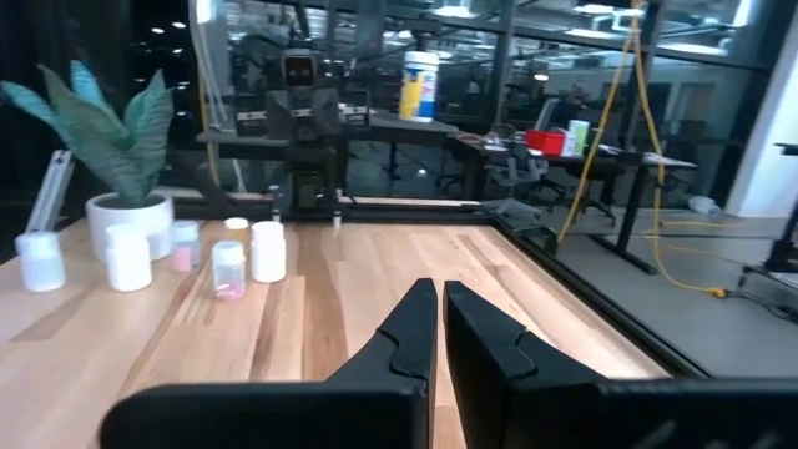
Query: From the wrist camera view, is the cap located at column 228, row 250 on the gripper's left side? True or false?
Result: true
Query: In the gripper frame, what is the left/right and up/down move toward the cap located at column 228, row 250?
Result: 21.2 cm left, 13.0 cm down
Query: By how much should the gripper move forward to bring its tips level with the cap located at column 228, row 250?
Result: 31.7 cm
